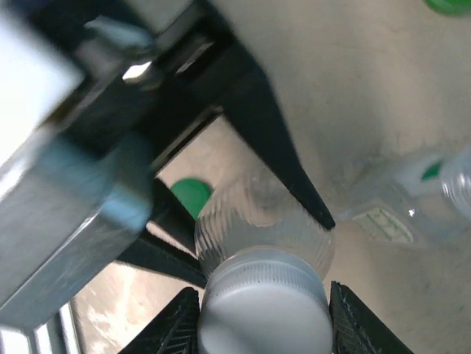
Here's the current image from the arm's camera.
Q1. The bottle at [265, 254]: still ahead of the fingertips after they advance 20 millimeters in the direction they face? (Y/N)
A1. N

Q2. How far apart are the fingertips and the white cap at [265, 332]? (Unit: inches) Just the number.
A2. 0.3

